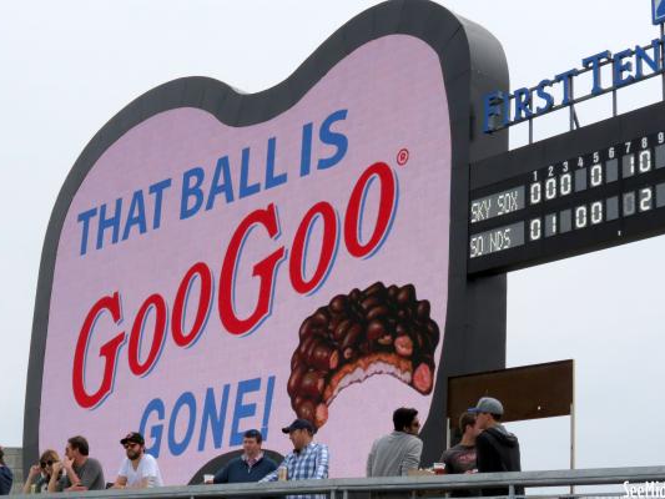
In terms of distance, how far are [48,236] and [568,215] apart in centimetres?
1773

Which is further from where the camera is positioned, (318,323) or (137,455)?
(318,323)

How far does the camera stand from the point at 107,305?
3108 centimetres

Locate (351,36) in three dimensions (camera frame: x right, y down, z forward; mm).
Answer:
(322, -3659, 25233)

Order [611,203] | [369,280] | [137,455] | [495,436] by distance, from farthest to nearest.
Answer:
1. [369,280]
2. [611,203]
3. [137,455]
4. [495,436]

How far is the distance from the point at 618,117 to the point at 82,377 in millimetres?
15646

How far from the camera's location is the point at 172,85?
1240 inches

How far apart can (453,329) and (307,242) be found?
175 inches

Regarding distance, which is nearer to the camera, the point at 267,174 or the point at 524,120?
the point at 524,120

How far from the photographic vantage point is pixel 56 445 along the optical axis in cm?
3183

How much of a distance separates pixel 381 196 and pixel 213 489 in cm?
1228

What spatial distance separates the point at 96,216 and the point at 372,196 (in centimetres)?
1050

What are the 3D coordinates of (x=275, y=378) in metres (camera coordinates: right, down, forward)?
(-0.99, 2.23, 25.29)

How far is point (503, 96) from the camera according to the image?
21.9m

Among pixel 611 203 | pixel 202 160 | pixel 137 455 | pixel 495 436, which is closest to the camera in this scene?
pixel 495 436

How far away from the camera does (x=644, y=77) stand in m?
20.3

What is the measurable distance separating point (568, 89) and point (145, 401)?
11591 mm

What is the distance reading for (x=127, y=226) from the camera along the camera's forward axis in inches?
1224

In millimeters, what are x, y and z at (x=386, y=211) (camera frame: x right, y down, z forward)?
(852, -604, 23291)

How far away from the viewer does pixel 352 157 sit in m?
24.5

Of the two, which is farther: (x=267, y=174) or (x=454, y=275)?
(x=267, y=174)

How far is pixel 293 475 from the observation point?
1224cm

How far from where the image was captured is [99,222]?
32350mm
